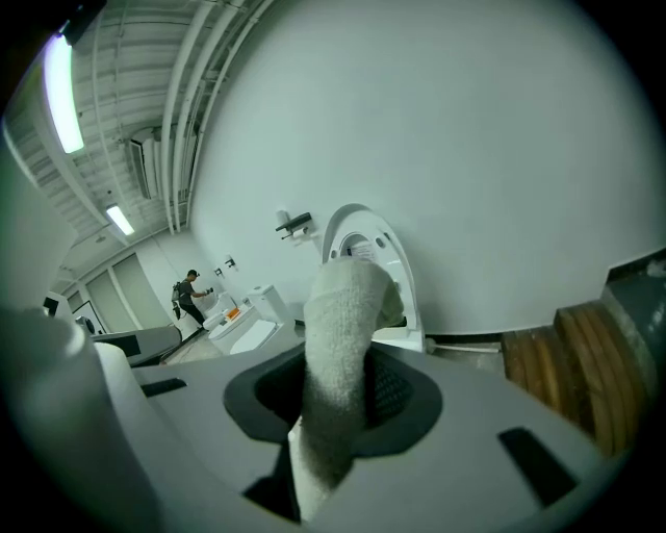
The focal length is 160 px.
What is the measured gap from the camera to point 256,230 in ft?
4.608

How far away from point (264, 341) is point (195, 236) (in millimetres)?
3878

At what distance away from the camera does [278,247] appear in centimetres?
132.2

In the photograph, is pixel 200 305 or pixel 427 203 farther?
pixel 200 305

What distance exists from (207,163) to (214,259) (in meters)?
1.950

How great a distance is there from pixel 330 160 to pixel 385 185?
32.5 cm

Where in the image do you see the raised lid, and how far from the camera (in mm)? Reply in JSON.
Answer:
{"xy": [365, 240], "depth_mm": 671}

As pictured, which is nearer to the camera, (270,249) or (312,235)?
(312,235)

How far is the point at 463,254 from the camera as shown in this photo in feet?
1.946

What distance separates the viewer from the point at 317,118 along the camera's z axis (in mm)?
650

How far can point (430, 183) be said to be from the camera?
1.811 ft

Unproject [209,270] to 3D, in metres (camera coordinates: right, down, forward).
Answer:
(-3.048, 0.162, 3.303)

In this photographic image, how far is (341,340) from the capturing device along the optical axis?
0.260ft

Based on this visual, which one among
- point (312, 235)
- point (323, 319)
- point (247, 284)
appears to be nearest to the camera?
point (323, 319)

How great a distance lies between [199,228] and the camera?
262.6 centimetres

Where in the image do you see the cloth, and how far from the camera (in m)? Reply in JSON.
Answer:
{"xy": [339, 353], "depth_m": 0.077}

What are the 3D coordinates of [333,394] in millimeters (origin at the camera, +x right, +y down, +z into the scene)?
(0, 69, 69)

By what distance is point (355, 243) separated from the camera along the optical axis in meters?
0.702

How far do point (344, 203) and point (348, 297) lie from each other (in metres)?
0.807
